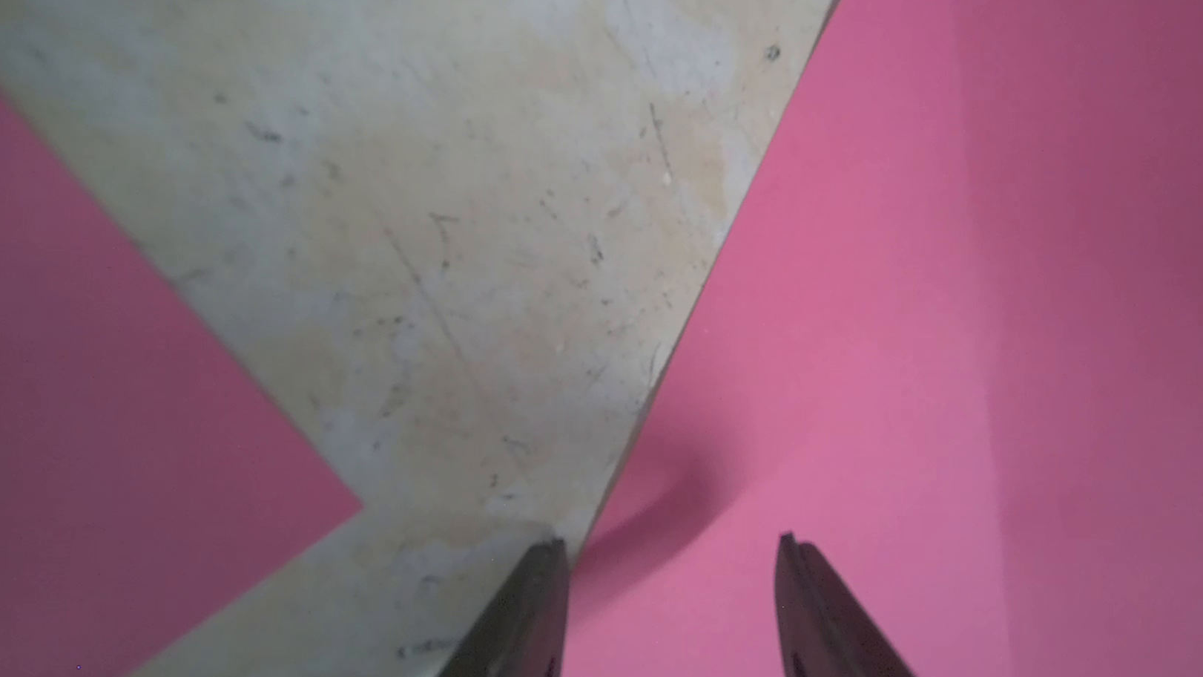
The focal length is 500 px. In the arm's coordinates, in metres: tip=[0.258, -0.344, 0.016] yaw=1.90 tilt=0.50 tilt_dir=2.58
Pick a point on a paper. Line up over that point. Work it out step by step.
Paper: at (1008, 376)
Where the gripper would land: (643, 534)
Gap right in the image ≈ 0.097 m
Gap up in the image ≈ 0.019 m
Image right, in the arm's axes = (cos(yaw), sin(yaw)) = (cos(1.90), sin(1.90)) = (-0.323, 0.946)
Image up, in the arm's axes = (-sin(yaw), cos(yaw)) = (-0.946, -0.323)
Move = gap right × image right + gap up × image up = 0.097 × (-0.323, 0.946) + 0.019 × (-0.946, -0.323) = (-0.049, 0.086) m
Goal = tip + move = (0.258, -0.344) + (-0.049, 0.086) = (0.209, -0.258) m
Length of the move = √((-0.049)² + 0.086²) = 0.099 m
Lined up before moving (within 0.02 m)? 0.099 ≥ 0.02, so no
